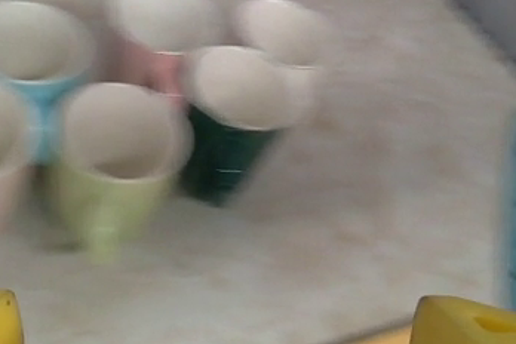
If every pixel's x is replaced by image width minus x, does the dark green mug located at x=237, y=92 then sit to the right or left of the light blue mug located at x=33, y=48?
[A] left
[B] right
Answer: [A]
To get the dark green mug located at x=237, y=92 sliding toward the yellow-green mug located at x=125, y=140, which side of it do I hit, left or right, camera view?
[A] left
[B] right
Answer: [B]
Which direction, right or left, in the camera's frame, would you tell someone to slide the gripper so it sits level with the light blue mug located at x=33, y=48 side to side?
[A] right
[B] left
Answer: [B]
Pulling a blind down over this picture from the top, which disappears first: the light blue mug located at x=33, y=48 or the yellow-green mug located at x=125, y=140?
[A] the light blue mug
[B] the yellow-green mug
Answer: [A]
